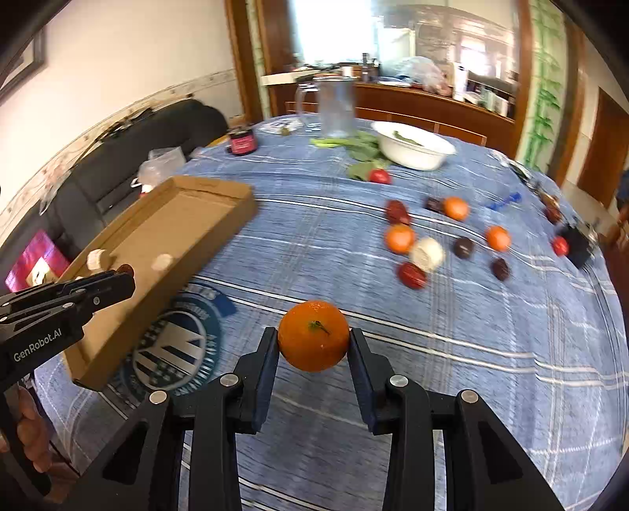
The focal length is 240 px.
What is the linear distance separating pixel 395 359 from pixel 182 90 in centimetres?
168.8

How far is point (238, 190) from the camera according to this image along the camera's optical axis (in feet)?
0.975

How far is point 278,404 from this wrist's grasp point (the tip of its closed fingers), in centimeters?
7.0

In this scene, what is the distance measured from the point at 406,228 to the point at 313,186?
0.528 feet

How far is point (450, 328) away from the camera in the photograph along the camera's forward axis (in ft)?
0.594

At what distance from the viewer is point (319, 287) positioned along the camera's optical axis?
0.223 meters

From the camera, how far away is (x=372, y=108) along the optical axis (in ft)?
2.663

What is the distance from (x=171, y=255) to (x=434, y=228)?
327 millimetres

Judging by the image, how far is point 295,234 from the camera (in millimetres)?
274

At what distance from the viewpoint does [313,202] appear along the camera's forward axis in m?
0.311

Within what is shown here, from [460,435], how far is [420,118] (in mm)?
1018

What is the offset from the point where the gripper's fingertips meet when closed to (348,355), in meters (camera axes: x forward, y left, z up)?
(-0.019, -0.017, -0.004)

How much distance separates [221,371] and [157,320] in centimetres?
9.8

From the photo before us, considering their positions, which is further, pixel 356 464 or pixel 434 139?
pixel 434 139

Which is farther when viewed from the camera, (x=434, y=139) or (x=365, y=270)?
(x=434, y=139)

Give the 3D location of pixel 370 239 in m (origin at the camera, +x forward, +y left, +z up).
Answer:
(0.258, -0.066, 0.034)

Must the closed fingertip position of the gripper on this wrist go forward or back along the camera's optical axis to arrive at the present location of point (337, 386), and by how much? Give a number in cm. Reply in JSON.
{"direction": "forward", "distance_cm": 3.3}

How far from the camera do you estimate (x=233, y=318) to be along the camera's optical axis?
20.7 cm

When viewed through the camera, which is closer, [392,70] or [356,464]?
[356,464]

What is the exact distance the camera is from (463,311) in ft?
0.623

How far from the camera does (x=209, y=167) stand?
0.425 meters

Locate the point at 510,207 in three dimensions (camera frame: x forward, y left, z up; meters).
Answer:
(0.290, -0.333, 0.106)

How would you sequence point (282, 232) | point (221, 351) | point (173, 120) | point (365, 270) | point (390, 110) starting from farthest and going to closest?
point (173, 120), point (390, 110), point (282, 232), point (365, 270), point (221, 351)

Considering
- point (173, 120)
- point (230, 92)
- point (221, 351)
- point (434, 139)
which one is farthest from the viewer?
point (230, 92)

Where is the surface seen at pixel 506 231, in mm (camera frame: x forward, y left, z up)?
(223, -241, 49)

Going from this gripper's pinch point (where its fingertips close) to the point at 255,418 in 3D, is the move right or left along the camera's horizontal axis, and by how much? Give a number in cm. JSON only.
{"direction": "left", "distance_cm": 1.9}

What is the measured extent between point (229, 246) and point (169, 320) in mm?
111
